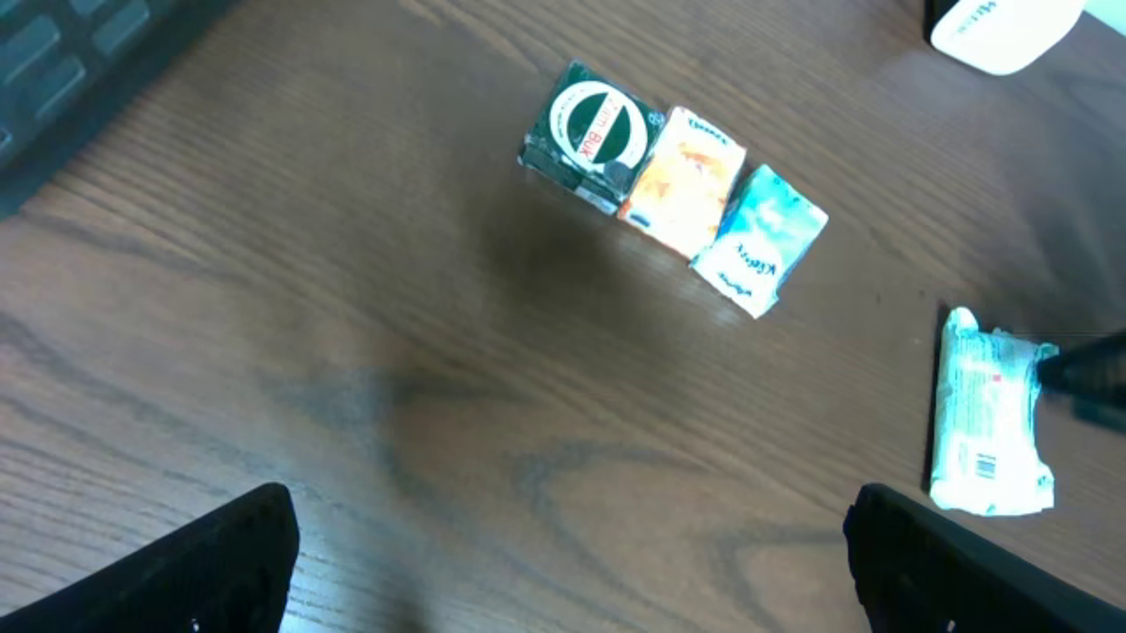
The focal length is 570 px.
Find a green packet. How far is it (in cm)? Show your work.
Position in the image: (592, 134)
Edge pixels: (543, 108), (641, 165)
Size in pixels = sqrt((641 - 543)^2 + (165 - 108)^2) = 113 px
True size ≈ 6.0 cm
Depth = focal length * true size / size in pixels = 570 * 6.0 / 113 = 30.3 cm
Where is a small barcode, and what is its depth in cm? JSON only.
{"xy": [987, 463], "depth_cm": 34.3}
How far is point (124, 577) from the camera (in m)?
0.066
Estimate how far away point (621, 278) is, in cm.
31.9
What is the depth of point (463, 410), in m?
0.276
